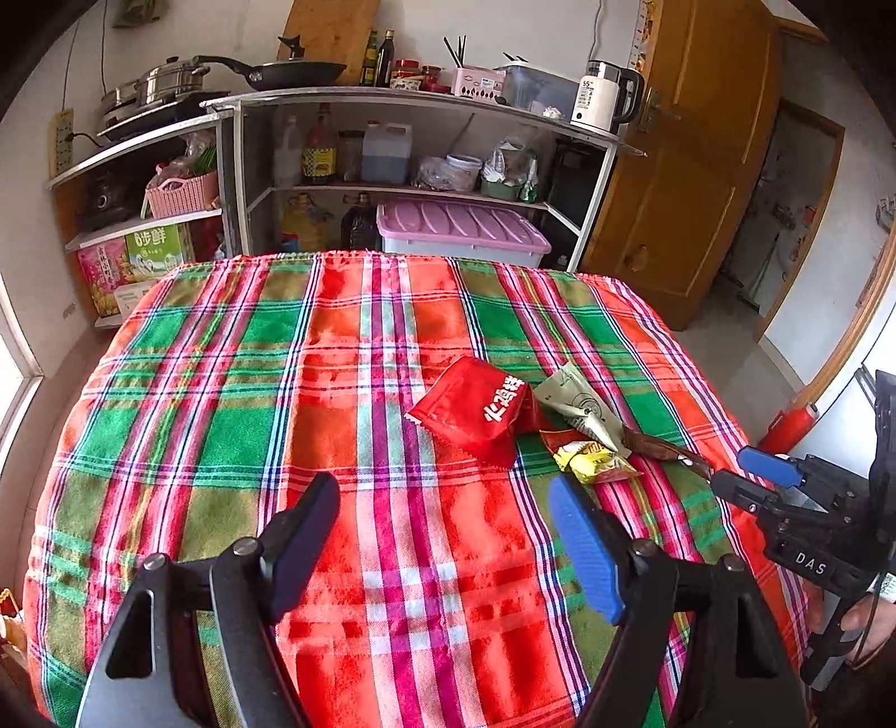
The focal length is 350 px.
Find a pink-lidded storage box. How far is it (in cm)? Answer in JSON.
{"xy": [460, 230], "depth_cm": 94.8}
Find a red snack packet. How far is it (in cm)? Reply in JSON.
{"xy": [476, 415], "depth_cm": 18.3}
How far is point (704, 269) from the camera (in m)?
1.185
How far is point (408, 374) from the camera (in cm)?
22.6
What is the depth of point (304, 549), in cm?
7.7
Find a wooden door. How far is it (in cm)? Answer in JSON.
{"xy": [700, 168], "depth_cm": 82.5}
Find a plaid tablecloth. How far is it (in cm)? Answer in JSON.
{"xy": [236, 404], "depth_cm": 18.8}
